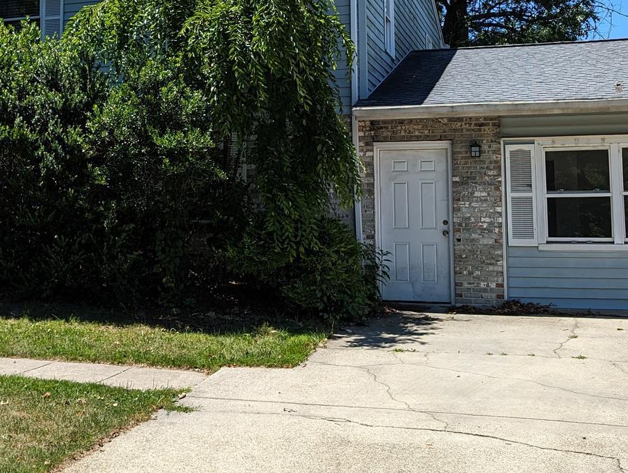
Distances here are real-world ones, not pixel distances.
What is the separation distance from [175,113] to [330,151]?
77.1 inches

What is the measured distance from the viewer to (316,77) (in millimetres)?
10783

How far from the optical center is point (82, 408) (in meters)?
6.52

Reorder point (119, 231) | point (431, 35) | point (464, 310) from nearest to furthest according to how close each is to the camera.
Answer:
point (119, 231)
point (464, 310)
point (431, 35)

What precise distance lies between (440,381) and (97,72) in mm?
5635

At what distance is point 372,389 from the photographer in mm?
7643

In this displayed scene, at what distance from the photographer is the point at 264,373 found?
26.8 feet

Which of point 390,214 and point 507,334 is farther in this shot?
point 390,214

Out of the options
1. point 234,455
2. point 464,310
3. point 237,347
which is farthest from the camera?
point 464,310

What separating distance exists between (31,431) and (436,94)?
909 centimetres

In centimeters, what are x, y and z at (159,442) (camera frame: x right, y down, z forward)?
(-99, 130, 591)

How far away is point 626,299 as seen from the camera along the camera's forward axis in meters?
13.3

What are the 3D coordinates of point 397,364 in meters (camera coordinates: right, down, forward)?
(0.73, 1.14, 8.77)

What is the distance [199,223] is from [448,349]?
3353 millimetres

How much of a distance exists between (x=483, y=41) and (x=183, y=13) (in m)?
17.0

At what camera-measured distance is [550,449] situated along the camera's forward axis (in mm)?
6099

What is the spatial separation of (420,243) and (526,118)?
2284 millimetres

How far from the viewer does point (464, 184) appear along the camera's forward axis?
43.7ft

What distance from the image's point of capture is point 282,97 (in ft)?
34.9

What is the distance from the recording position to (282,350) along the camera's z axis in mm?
9074

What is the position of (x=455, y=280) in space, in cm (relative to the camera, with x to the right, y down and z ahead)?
(193, 57, 1342)

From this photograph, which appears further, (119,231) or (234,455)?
(119,231)
